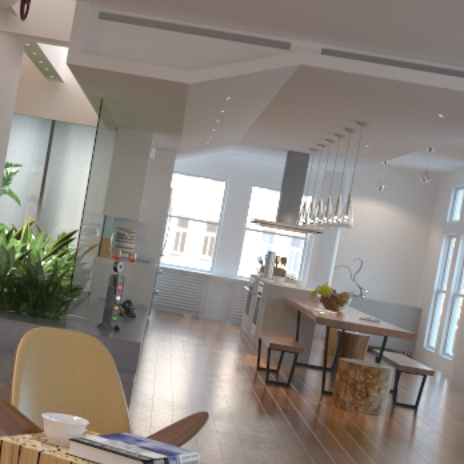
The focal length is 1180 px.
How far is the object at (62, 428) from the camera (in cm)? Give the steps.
Edges: (43, 425), (88, 425)
Physical size ≈ 14.2 cm
Size in the image = 88 − 43 = 45 px
Distance from the camera = focal length × physical size ÷ size in the image = 1180 × 14.2 ÷ 45 = 372.4 cm
